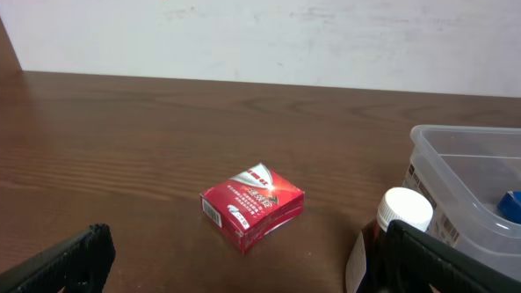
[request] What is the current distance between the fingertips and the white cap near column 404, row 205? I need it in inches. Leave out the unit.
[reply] 5.5
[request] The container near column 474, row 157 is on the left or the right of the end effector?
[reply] right
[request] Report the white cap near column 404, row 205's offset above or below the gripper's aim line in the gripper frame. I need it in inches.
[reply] 1.9 down
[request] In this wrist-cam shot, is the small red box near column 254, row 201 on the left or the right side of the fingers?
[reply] right
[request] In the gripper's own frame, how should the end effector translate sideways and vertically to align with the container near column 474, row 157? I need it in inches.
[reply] 9.8 right and 3.2 down
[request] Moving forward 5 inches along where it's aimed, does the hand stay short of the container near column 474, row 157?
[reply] Yep
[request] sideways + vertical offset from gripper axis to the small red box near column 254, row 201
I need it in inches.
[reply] 0.5 right and 4.3 down
